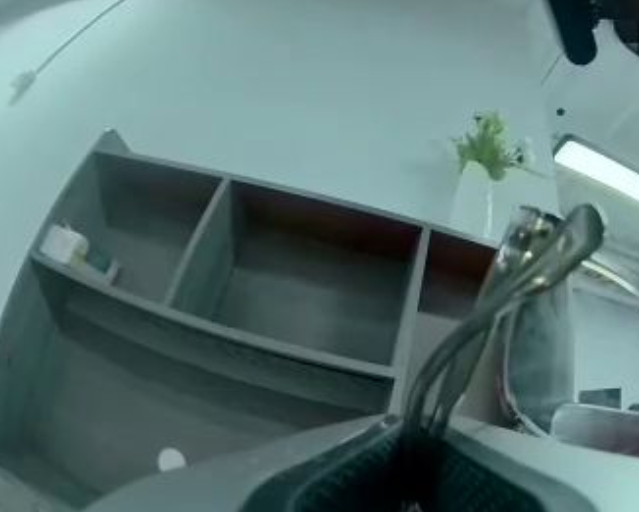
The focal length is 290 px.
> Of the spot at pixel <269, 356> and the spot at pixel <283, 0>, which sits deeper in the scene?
spot at pixel <283, 0>
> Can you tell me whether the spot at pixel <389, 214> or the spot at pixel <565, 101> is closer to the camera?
spot at pixel <389, 214>
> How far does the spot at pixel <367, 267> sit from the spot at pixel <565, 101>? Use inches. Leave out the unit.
77.7
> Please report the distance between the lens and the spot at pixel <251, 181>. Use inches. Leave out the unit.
17.8
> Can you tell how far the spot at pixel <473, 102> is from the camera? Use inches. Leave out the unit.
28.4
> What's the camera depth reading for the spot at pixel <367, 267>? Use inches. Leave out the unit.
20.5
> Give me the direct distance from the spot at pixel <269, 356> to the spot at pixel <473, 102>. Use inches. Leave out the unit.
32.8
